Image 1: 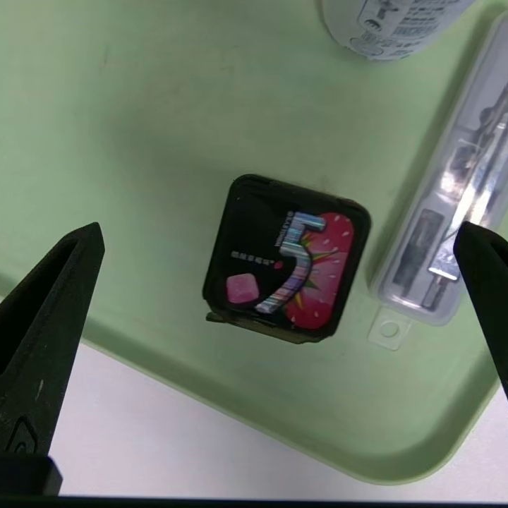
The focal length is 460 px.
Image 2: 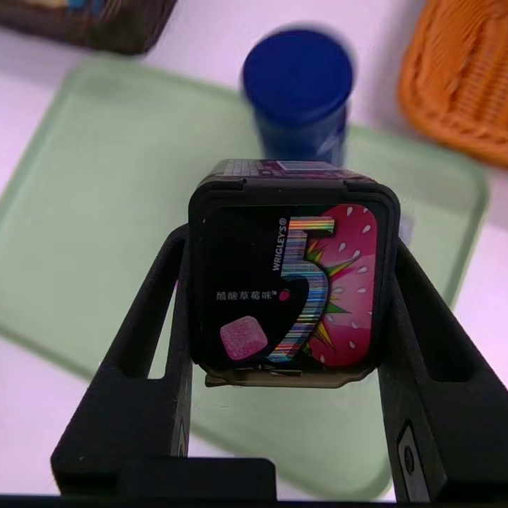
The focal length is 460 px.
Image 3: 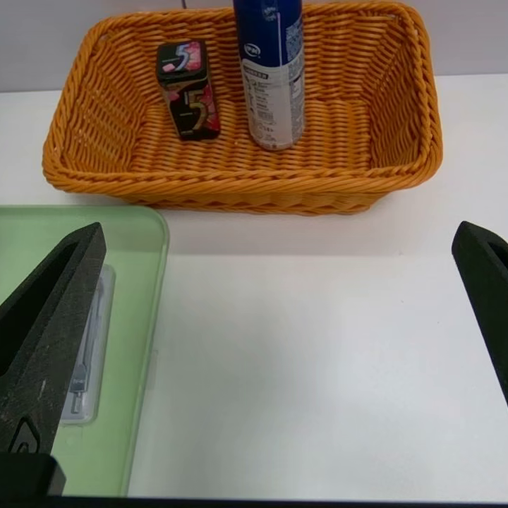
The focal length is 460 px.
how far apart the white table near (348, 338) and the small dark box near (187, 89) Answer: 23.9 centimetres
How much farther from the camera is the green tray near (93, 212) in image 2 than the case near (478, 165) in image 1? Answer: 21.5 centimetres
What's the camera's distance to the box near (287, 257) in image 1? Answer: 12.9 centimetres
